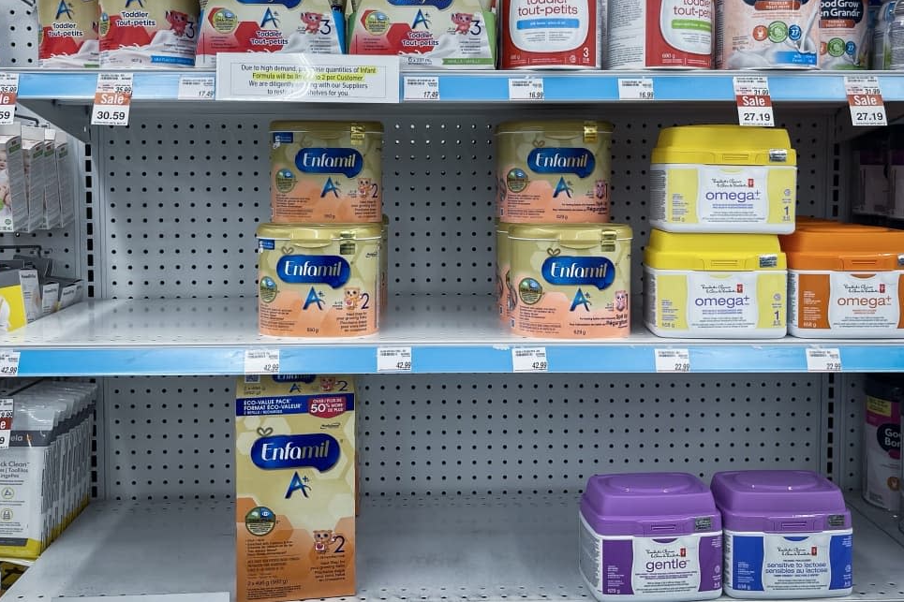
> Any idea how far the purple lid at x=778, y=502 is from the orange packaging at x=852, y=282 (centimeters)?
27.9 cm
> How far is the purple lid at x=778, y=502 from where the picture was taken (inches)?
42.4 in
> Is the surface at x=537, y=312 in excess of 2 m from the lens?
nope
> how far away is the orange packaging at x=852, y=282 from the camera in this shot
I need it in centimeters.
106.3 cm
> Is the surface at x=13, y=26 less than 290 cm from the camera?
yep
